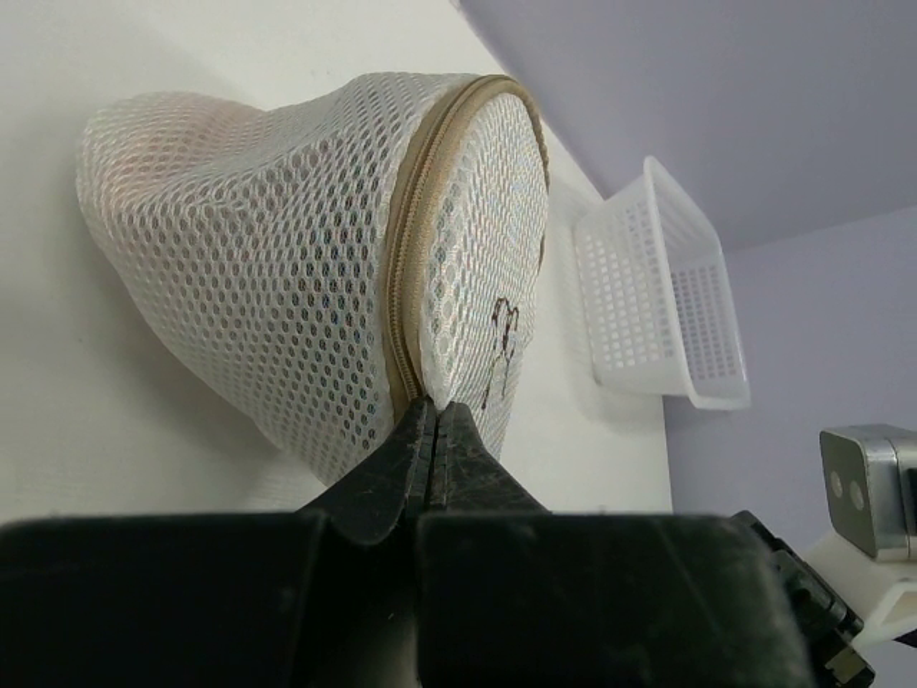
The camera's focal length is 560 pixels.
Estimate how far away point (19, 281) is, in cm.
19.4
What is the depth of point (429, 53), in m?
0.461
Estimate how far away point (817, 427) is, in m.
0.706
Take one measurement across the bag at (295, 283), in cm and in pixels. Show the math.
Actual size ≈ 13.5 cm
Opposite edges: (133, 298), (540, 262)
Size in the image = sqrt((540 - 133)^2 + (298 - 262)^2) = 409 px
